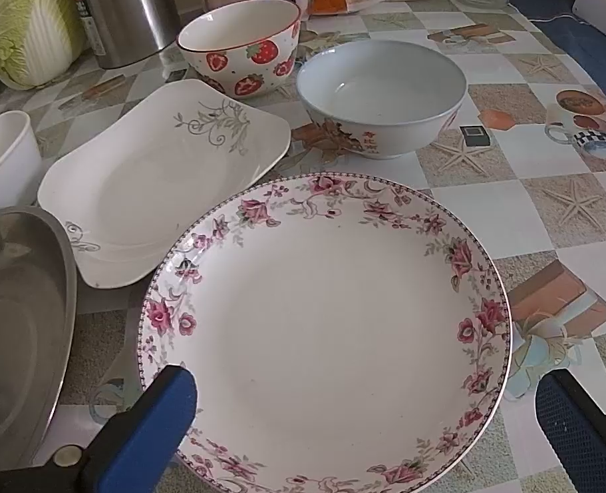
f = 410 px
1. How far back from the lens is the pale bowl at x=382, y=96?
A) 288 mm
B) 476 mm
A
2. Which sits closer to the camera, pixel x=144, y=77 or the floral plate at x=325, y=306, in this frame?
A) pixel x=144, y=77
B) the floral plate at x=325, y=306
B
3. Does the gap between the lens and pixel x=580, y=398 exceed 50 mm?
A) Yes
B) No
A
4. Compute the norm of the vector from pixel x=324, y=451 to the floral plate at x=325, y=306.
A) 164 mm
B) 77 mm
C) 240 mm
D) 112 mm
B
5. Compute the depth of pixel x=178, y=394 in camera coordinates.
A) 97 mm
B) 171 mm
A
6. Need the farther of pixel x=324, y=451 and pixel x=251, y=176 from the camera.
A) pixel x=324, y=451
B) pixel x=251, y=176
B
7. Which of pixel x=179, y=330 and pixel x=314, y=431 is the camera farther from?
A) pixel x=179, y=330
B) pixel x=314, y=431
A
